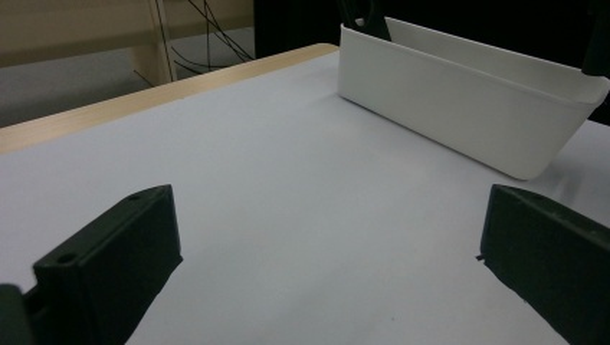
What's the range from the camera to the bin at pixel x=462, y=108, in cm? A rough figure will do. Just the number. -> 33
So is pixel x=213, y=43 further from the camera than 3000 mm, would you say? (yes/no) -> No.
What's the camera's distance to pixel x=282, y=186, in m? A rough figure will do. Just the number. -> 0.30
